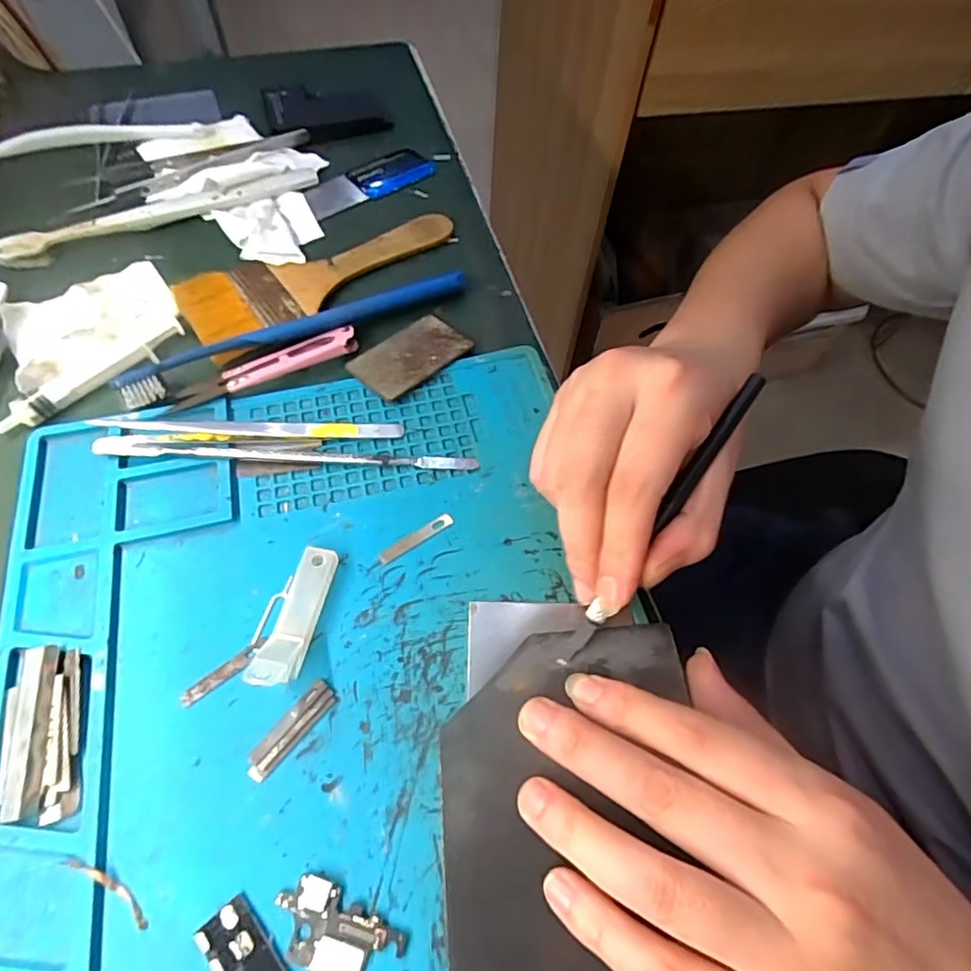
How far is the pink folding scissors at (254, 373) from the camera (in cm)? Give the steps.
Edge pixels: (172, 404), (356, 339)
Actual size across the view ~ 9.8 cm
Size in pixels = sqrt((356 - 172)**2 + (404 - 339)**2) = 195 px
Focal length ~ 580 px
Depth = focal length * actual size / size in pixels = 580 * 9.8 / 195 = 29.1 cm
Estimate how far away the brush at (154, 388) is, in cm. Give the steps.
Edge pixels: (120, 395), (464, 280)
Actual size across the view ~ 18.8 cm
Size in pixels = sqrt((464 - 120)**2 + (395 - 280)**2) = 363 px
Depth = focal length * actual size / size in pixels = 580 * 18.8 / 363 = 30.0 cm
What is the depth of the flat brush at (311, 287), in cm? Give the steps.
Edge pixels: (180, 312), (452, 238)
Actual size across the view ~ 16.2 cm
Size in pixels = sqrt((452 - 180)**2 + (312 - 238)**2) = 282 px
Depth = focal length * actual size / size in pixels = 580 * 16.2 / 282 = 33.3 cm
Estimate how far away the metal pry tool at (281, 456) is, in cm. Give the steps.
Edge pixels: (92, 444), (477, 461)
Actual size across the view ~ 17.9 cm
Size in pixels = sqrt((477 - 92)**2 + (461 - 444)**2) = 385 px
Depth = focal length * actual size / size in pixels = 580 * 17.9 / 385 = 27.0 cm
